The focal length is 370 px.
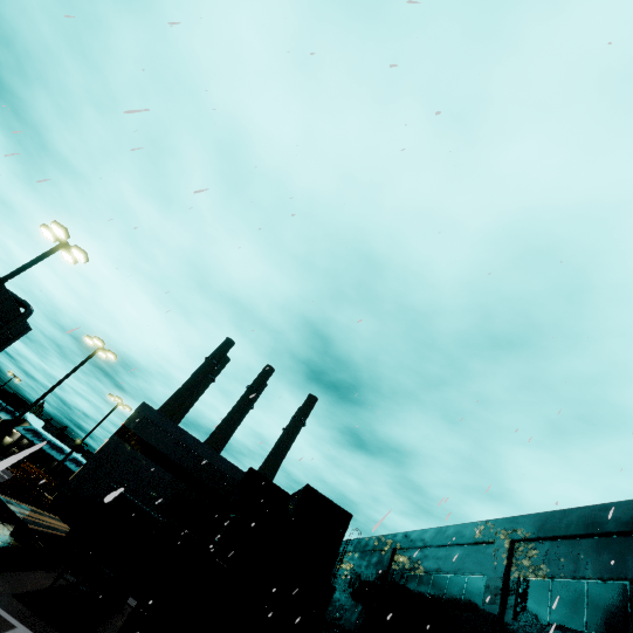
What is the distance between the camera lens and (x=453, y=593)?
18.0 metres

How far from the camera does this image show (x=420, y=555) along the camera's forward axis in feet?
72.5

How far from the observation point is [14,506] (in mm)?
16082

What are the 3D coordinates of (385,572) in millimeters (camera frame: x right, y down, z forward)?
(4407, 15951, 24197)

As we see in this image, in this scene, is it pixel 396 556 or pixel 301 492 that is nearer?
pixel 301 492

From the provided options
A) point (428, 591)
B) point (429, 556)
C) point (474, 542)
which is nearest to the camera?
point (474, 542)

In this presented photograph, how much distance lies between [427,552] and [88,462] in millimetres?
27121

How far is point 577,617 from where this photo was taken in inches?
476

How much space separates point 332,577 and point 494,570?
19.8 metres

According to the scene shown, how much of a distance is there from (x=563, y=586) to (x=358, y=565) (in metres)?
19.1

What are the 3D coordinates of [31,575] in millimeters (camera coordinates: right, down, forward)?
(-12253, 11058, 17289)

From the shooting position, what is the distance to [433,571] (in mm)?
20096

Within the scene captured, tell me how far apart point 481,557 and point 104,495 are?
16438 mm

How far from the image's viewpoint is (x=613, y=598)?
11386 millimetres

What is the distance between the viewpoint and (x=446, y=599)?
18.2m

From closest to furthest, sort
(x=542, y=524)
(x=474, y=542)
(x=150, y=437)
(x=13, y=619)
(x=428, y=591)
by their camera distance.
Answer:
(x=13, y=619), (x=542, y=524), (x=474, y=542), (x=428, y=591), (x=150, y=437)

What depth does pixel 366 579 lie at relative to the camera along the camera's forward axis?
1042 inches

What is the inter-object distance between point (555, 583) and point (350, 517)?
7953 millimetres

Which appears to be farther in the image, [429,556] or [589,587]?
[429,556]

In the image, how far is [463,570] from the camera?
709 inches

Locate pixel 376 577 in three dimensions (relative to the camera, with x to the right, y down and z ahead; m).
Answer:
(4.01, 17.05, 25.45)

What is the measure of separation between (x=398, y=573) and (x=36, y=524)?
1927 cm

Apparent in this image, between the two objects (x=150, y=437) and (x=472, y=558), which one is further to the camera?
(x=150, y=437)
